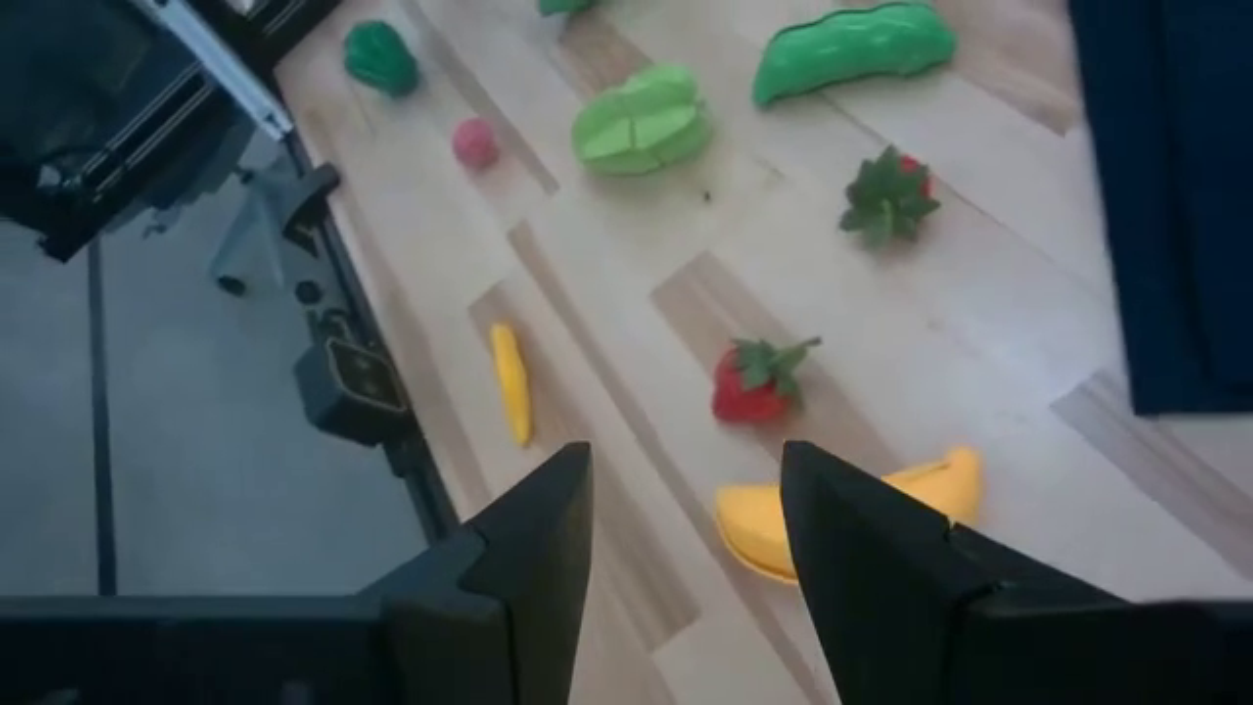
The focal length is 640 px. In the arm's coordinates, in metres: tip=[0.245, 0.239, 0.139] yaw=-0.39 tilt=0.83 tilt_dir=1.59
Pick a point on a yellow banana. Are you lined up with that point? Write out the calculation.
Yellow banana: at (754, 523)
Spot straight below the gripper: (823, 550)
Gap right in the picture ≈ -0.020 m
Gap up in the picture ≈ 0.007 m
Picture right, in the arm's axes = (cos(yaw), sin(yaw)) = (cos(-0.39), sin(-0.39)) = (0.925, -0.380)
Picture up, in the arm's axes = (-sin(yaw), cos(yaw)) = (0.380, 0.925)
Move = gap right · picture right + gap up · picture up = -0.020 · (0.925, -0.380) + 0.007 · (0.380, 0.925) = (-0.016, 0.014) m
Target = tip + move = (0.245, 0.239) + (-0.016, 0.014) = (0.229, 0.253) m
Distance to move = √((-0.016)² + 0.014²) = 0.021 m
Lined up (within 0.02 m)? 0.021 ≥ 0.02, so no
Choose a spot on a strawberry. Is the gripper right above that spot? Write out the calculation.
Strawberry: at (760, 380)
Spot straight below the gripper: (823, 550)
Gap right in the picture ≈ -0.013 m
Gap up in the picture ≈ 0.061 m
Picture right, in the arm's axes = (cos(yaw), sin(yaw)) = (cos(-0.39), sin(-0.39)) = (0.925, -0.380)
Picture up, in the arm's axes = (-sin(yaw), cos(yaw)) = (0.380, 0.925)
Move = gap right · picture right + gap up · picture up = -0.013 · (0.925, -0.380) + 0.061 · (0.380, 0.925) = (0.011, 0.061) m
Target = tip + move = (0.245, 0.239) + (0.011, 0.061) = (0.256, 0.300) m
Distance to move = √(0.011² + 0.061²) = 0.062 m
Lined up (within 0.02 m)? 0.062 ≥ 0.02, so no
